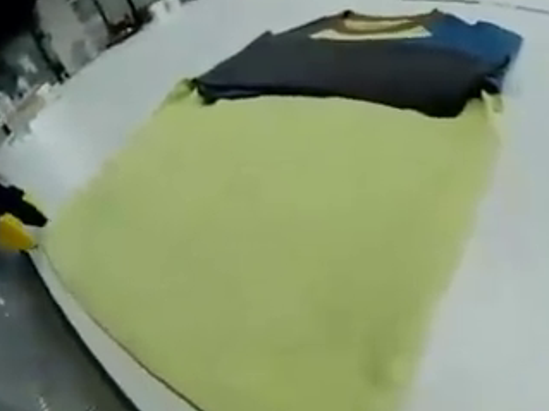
**What depth does the camera see the spot at pixel <530, 0> at?**
Maybe 37.1 cm.

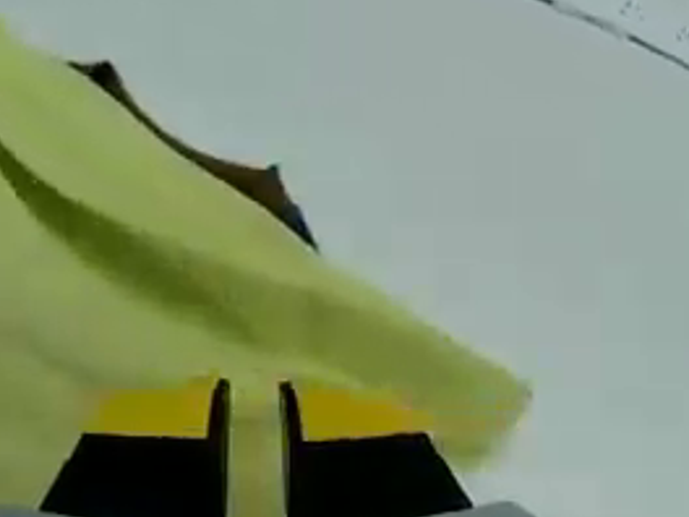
**What depth does the camera see the spot at pixel <155, 265> at?**
Maybe 18.3 cm.

